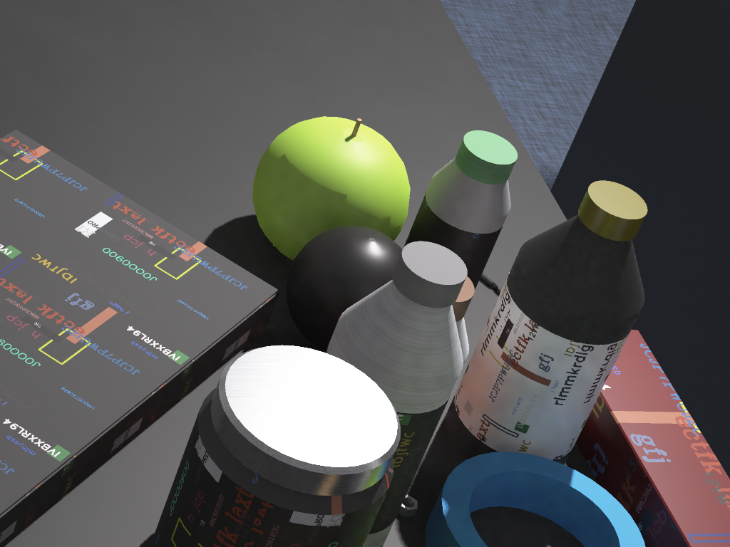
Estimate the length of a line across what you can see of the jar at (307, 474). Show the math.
True size: about 7.8 cm
Edge pixels: (191, 432), (381, 501)
Size in pixels = sqrt((381 - 191)^2 + (501 - 432)^2) = 202 px
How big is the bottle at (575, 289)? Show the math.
True size: about 14.6 cm
Edge pixels: (502, 451), (623, 185)
Size in pixels = sqrt((623 - 502)^2 + (451 - 185)^2) = 292 px
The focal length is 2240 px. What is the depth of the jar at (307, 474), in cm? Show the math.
Depth = focal length * true size / size in pixels = 2240 * 7.8 / 202 = 86.5 cm
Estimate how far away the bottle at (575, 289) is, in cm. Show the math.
Depth = focal length * true size / size in pixels = 2240 * 14.6 / 292 = 112.0 cm
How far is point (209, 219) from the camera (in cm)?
121.2
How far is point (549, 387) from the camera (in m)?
1.080
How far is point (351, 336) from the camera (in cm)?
97.8
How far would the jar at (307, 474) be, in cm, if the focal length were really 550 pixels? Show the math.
Depth = focal length * true size / size in pixels = 550 * 7.8 / 202 = 21.2 cm
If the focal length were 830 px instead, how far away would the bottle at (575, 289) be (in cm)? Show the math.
Depth = focal length * true size / size in pixels = 830 * 14.6 / 292 = 41.5 cm
